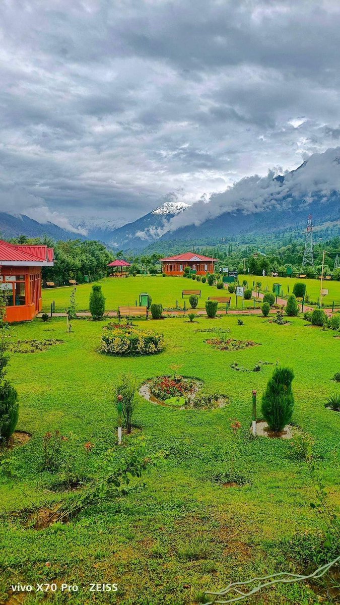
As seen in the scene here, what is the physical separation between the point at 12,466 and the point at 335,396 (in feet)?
23.6

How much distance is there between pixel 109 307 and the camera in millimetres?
27500

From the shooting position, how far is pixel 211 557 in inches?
149

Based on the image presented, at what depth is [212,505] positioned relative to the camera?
15.9 ft

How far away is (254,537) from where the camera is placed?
413 centimetres

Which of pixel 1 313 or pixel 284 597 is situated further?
pixel 1 313

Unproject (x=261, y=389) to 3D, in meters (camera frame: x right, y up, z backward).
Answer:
(2.47, -2.34, -10.11)

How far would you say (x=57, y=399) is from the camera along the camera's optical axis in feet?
30.5

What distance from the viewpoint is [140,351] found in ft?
46.5

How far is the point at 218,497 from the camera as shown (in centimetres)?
505

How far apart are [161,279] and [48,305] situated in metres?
29.1

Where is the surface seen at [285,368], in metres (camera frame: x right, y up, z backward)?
(2.45, -1.40, -7.98)

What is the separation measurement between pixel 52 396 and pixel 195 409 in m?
3.67

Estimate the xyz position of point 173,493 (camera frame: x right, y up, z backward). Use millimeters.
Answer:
(41, -2618, -5152)

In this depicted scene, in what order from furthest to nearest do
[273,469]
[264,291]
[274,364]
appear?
[264,291] → [274,364] → [273,469]

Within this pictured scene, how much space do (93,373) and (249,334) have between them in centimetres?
905

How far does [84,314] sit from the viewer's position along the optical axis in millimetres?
24219

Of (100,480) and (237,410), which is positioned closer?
(100,480)

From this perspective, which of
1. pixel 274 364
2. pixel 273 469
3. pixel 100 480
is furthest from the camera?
pixel 274 364

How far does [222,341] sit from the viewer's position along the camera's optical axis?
16031 mm

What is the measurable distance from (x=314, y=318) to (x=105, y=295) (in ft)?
70.8

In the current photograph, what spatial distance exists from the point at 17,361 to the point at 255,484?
32.5ft

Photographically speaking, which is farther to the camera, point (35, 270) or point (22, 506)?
point (35, 270)
